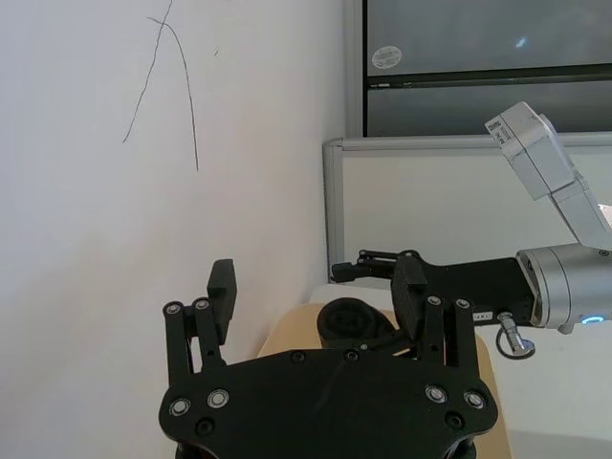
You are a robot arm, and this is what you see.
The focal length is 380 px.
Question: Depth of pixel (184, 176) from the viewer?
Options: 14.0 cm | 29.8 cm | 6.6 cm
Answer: 29.8 cm

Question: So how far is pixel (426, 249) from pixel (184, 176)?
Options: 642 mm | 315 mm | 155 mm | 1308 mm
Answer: 642 mm

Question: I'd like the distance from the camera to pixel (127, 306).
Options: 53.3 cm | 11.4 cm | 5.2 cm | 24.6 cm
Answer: 24.6 cm

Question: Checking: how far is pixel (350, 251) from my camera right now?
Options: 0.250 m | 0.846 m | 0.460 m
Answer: 0.846 m

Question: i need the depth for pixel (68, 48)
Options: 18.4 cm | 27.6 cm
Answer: 18.4 cm

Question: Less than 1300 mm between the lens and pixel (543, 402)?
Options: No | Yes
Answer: Yes

